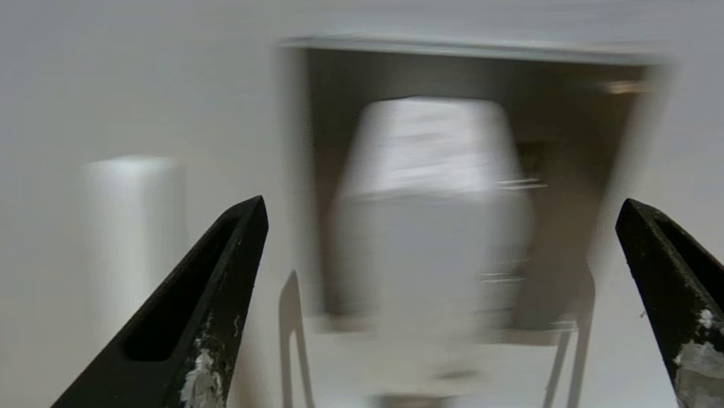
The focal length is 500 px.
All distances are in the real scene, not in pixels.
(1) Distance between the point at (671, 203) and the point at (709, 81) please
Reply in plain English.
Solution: The actual distance between the point at (671, 203) and the point at (709, 81) is close to 0.035 m.
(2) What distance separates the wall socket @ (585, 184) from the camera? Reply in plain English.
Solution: The distance from the camera to the wall socket @ (585, 184) is 0.136 m.
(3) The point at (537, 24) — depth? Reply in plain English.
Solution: Judging by eye, the point at (537, 24) is 0.118 m from the camera.
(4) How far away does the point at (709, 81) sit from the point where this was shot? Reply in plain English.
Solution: From the viewpoint of this photo, the point at (709, 81) is 0.119 m away.
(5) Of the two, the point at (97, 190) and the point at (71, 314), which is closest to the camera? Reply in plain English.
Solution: Measured from the camera, the closer of the point at (97, 190) and the point at (71, 314) is the point at (97, 190).
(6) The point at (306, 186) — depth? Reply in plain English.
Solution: The estimated depth of the point at (306, 186) from the camera is 0.146 m.
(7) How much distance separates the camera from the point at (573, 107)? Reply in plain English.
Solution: The depth of the point at (573, 107) is 0.126 m.
